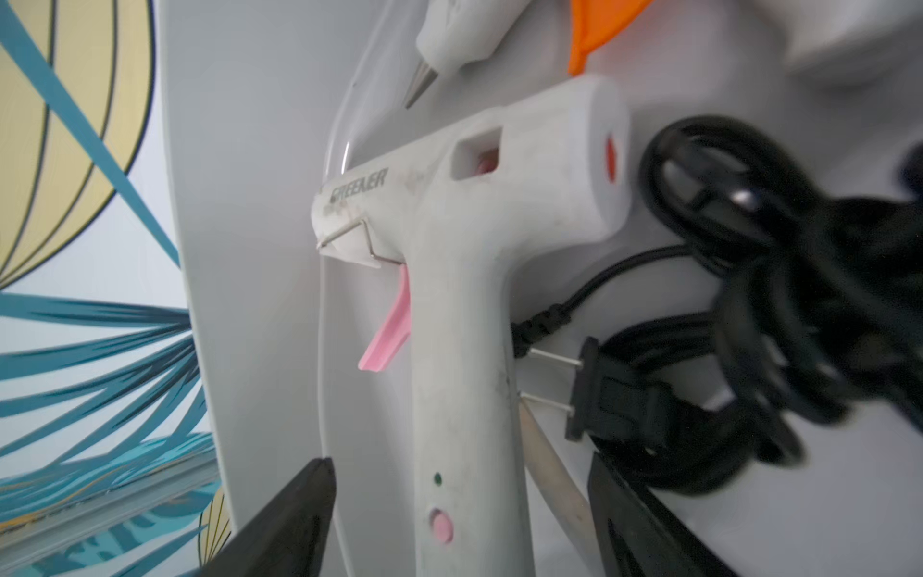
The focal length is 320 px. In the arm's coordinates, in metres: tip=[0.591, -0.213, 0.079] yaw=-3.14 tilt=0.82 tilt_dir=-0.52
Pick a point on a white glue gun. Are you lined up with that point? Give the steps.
White glue gun: pixel (465, 210)
Spot straight below the gripper: (461, 470)
Gap right in the image ≈ -0.005 m
Gap up in the image ≈ 0.071 m
Image right, in the arm's axes = (cos(yaw), sin(yaw)) = (cos(-3.14), sin(-3.14)) = (-1.000, -0.002)
Image up, in the arm's axes = (-sin(yaw), cos(yaw)) = (0.002, -1.000)
Move = gap right * image right + gap up * image up = -0.005 * (-1.000, -0.002) + 0.071 * (0.002, -1.000) = (0.005, -0.071) m
New position = tip + move = (0.591, -0.213) + (0.005, -0.071) = (0.596, -0.284) m
Distance to move = sqrt(0.005^2 + (-0.071)^2) = 0.071 m
Lined up (within 0.02 m)? 0.071 >= 0.02, so no
